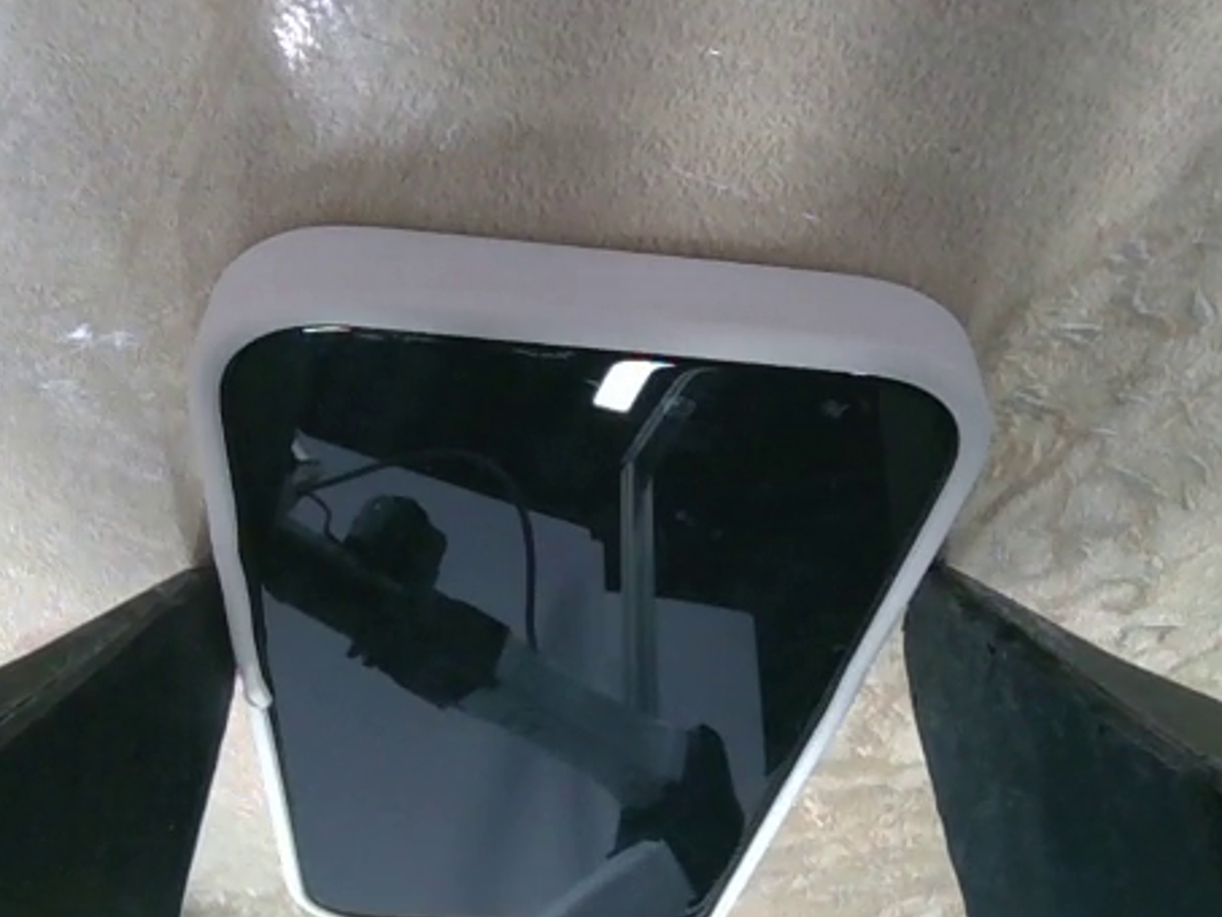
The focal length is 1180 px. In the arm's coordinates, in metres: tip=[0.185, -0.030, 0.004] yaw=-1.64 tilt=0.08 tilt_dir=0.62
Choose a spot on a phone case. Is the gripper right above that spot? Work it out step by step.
Phone case: pixel (573, 279)
Spot straight below the gripper: (562, 657)
Offset right in the image ≈ 0.002 m
Offset up in the image ≈ 0.061 m
Image right, in the arm's axes = (cos(yaw), sin(yaw)) = (cos(-1.64), sin(-1.64)) = (-0.069, -0.998)
Image up, in the arm's axes = (-sin(yaw), cos(yaw)) = (0.998, -0.069)
Move = offset right * image right + offset up * image up = 0.002 * (-0.069, -0.998) + 0.061 * (0.998, -0.069) = (0.061, -0.006) m
Target = tip + move = (0.185, -0.030) + (0.061, -0.006) = (0.246, -0.036) m
Distance to move = sqrt(0.061^2 + (-0.006)^2) = 0.061 m
Lined up (within 0.02 m)? 0.061 >= 0.02, so no
